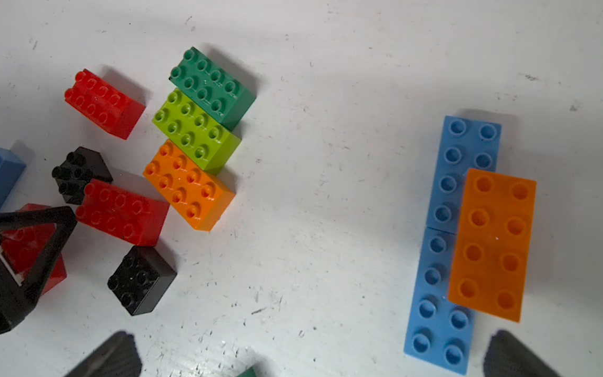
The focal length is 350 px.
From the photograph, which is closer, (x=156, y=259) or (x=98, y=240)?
(x=156, y=259)

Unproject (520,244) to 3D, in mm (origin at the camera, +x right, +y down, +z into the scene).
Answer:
(106, 24, 172)

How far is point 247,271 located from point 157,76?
0.586 feet

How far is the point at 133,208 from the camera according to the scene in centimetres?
26.2

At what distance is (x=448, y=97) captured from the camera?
229 mm

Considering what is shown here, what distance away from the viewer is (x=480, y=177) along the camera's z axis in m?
0.18

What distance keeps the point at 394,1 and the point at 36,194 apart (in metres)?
0.34

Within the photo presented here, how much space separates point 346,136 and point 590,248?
151mm

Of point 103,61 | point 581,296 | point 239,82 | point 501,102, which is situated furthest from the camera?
point 103,61

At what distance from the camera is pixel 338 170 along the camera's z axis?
24.4cm

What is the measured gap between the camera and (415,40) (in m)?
0.24

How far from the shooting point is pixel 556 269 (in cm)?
19.8

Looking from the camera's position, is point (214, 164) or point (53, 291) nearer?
point (214, 164)

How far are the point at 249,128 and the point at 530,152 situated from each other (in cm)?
19.0

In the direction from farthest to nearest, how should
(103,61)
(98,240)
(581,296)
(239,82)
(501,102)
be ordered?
(103,61), (98,240), (239,82), (501,102), (581,296)

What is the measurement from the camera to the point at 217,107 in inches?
10.15

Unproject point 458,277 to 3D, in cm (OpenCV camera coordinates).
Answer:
(7.7, 4.0, 17.7)

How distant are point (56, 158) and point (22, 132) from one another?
0.06 m

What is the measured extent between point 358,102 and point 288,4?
0.339 feet

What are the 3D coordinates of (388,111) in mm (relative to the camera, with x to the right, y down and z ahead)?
(60, -50, 239)

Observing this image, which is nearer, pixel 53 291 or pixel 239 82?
pixel 239 82

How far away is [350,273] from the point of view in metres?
0.23

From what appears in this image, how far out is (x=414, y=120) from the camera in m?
0.23
